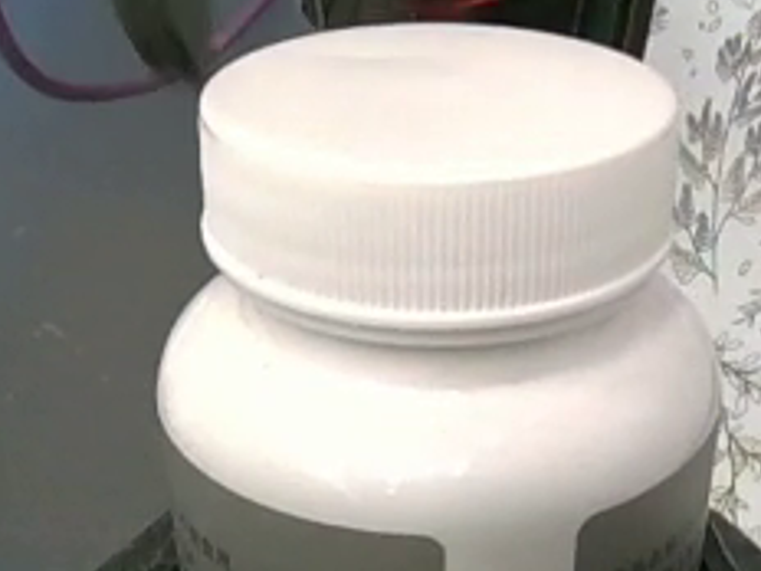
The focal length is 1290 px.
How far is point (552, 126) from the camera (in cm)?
9.7
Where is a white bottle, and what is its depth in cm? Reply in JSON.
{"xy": [441, 405], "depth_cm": 9.7}
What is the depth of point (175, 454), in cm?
11.0
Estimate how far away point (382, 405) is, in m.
0.097
